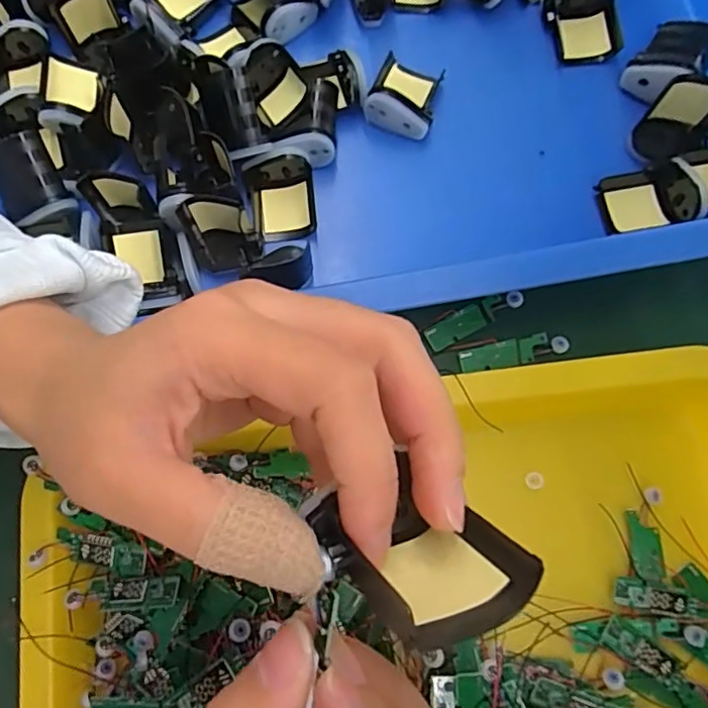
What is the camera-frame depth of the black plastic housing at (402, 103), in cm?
32.2
